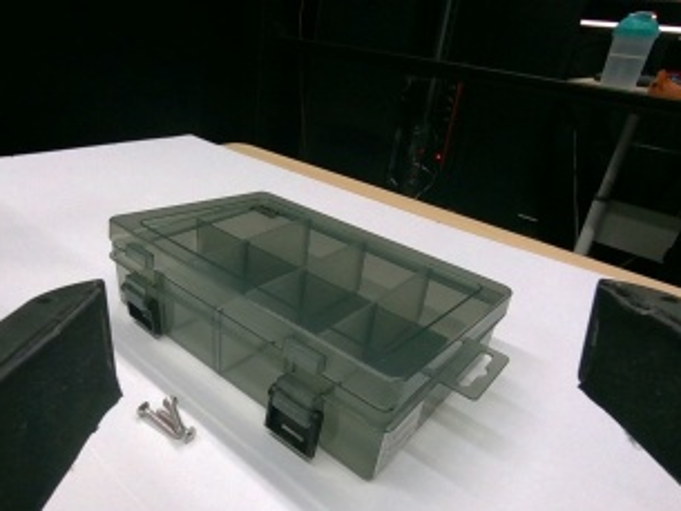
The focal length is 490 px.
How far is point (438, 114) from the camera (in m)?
1.922
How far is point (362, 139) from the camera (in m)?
2.007
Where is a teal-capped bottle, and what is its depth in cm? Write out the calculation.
Pixel: (632, 52)
Endpoints: (613, 42), (645, 56)
Size in pixels = sqrt((645 - 613)^2 + (56 - 42)^2) = 35 px
Actual size ≈ 7.8 cm
Depth = focal length * actual size / size in pixels = 490 * 7.8 / 35 = 109.2 cm
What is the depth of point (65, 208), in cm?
43.2
